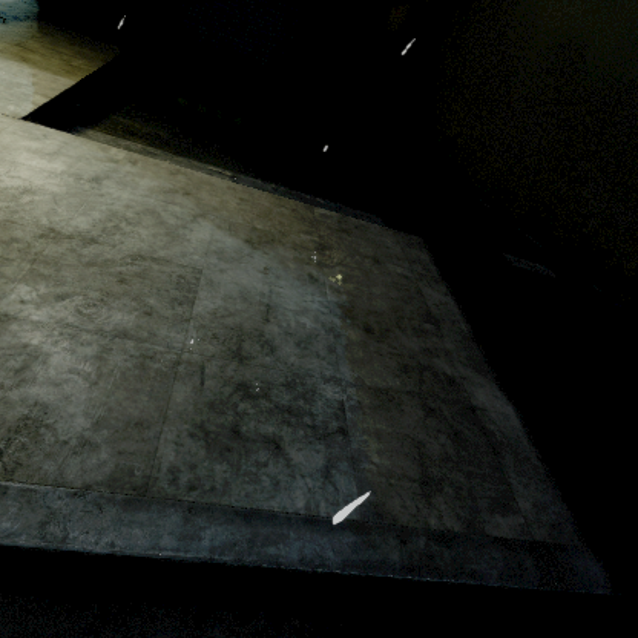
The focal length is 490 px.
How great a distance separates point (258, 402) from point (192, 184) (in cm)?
376

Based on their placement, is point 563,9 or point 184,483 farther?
point 563,9

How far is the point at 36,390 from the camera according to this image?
300 cm

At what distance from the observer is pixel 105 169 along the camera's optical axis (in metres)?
5.80

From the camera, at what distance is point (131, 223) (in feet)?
16.4

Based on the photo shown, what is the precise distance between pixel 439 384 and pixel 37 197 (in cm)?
418

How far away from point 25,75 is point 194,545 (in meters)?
7.85

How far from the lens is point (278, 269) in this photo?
5.18 m

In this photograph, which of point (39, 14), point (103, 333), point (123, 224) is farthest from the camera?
point (39, 14)

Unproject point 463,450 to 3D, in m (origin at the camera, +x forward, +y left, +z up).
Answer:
(3.76, -1.13, -1.03)

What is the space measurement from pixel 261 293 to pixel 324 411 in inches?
60.0

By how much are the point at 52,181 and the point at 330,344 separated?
3.36 meters

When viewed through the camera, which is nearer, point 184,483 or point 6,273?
point 184,483

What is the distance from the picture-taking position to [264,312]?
4.45 metres

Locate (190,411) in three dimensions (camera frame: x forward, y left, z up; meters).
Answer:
(3.23, 0.83, -0.61)

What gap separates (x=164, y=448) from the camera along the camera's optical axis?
2.94 meters

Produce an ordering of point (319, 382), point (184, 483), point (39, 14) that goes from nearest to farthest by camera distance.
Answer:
point (184, 483) < point (319, 382) < point (39, 14)

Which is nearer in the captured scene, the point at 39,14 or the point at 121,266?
the point at 121,266

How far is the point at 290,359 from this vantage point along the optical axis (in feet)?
13.1

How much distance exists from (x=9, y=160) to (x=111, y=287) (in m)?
2.39

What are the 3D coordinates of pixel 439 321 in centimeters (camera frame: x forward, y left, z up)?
(539, -134, -3)

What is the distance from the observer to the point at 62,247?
4.27 m

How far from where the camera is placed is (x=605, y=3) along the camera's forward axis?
15.0 ft
